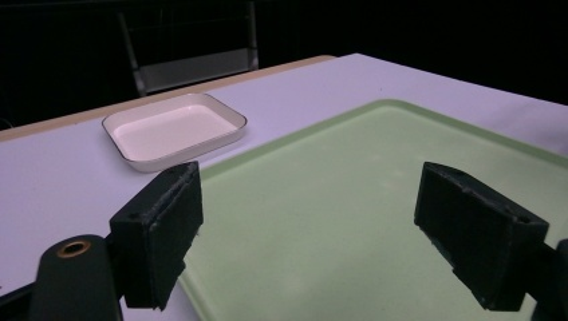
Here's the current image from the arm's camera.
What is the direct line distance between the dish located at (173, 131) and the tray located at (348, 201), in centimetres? 25.6 centimetres.
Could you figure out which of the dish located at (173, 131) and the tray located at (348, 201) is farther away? The dish.
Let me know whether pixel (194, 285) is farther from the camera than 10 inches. Nope.
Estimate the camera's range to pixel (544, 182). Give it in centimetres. 29.2 centimetres.
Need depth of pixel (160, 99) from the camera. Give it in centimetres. 53.3 centimetres.
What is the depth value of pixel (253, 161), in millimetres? 324 millimetres.
